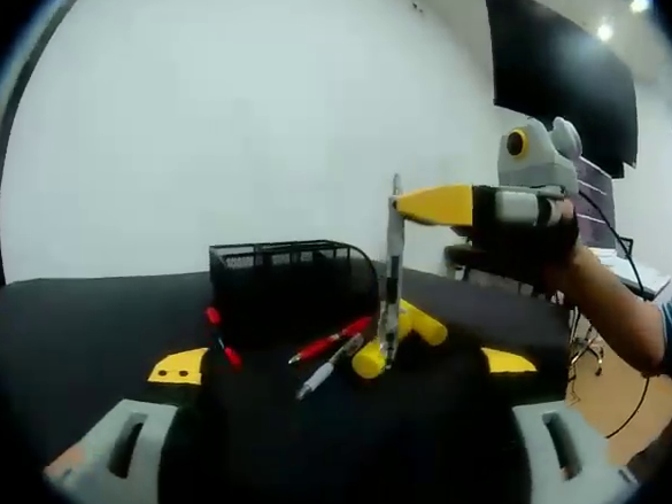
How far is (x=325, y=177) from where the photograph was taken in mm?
738

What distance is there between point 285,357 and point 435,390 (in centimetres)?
15.4

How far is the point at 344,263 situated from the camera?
0.413 m

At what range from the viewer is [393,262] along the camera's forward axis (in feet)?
0.499

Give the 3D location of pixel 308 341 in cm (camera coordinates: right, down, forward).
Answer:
(-3.3, 10.6, 27.4)

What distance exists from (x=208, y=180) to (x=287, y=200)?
0.773ft

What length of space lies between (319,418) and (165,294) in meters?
0.374

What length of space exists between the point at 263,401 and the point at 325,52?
0.939 meters

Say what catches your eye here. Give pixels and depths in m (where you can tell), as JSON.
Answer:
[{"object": "white wall", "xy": [229, 119], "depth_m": 0.526}, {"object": "dark wall screen", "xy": [556, 74]}, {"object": "black-covered table", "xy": [79, 326]}]

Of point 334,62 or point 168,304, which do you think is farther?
point 334,62

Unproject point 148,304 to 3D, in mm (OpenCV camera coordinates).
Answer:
(-313, 89, 310)

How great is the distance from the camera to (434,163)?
41.83 inches

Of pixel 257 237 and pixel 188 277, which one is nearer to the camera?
pixel 188 277

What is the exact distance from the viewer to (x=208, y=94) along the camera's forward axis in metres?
0.471

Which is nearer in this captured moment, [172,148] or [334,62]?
[172,148]

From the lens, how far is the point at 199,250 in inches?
21.54

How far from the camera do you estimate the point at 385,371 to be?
21.8cm

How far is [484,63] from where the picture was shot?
53.04 inches
